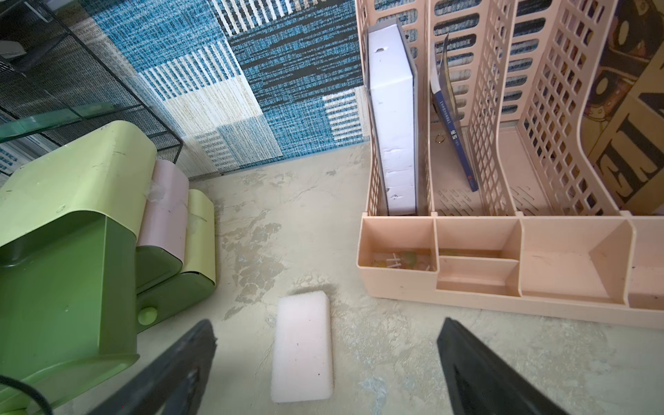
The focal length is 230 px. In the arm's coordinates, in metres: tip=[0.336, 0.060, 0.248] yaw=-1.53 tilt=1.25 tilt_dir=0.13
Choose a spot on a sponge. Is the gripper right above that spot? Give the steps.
Sponge: at (303, 336)
Spot straight below the gripper: (384, 410)
Error right in the picture ≈ -0.088 m
Error up in the picture ≈ 0.068 m
Picture right, in the arm's axes = (cos(yaw), sin(yaw)) = (cos(-1.53), sin(-1.53)) = (0.041, -0.999)
Picture up, in the arm's axes = (-sin(yaw), cos(yaw)) = (0.999, 0.041)
Move = error right * picture right + error up * picture up = -0.088 * (0.041, -0.999) + 0.068 * (0.999, 0.041) = (0.064, 0.091) m
Target = tip + move = (0.336, 0.060) + (0.064, 0.091) = (0.400, 0.151) m
Distance to move = sqrt(0.064^2 + 0.091^2) = 0.111 m
Lined up (within 0.02 m)? 0.111 >= 0.02, so no
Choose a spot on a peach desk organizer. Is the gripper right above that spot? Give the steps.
Peach desk organizer: at (533, 245)
Spot straight below the gripper: (384, 410)
Error right in the picture ≈ 0.194 m
Error up in the picture ≈ 0.126 m
Picture right, in the arm's axes = (cos(yaw), sin(yaw)) = (cos(-1.53), sin(-1.53)) = (0.041, -0.999)
Picture up, in the arm's axes = (-sin(yaw), cos(yaw)) = (0.999, 0.041)
Move = error right * picture right + error up * picture up = 0.194 * (0.041, -0.999) + 0.126 * (0.999, 0.041) = (0.134, -0.189) m
Target = tip + move = (0.336, 0.060) + (0.134, -0.189) = (0.470, -0.129) m
Distance to move = sqrt(0.134^2 + (-0.189)^2) = 0.232 m
Lined up (within 0.02 m)? 0.232 >= 0.02, so no
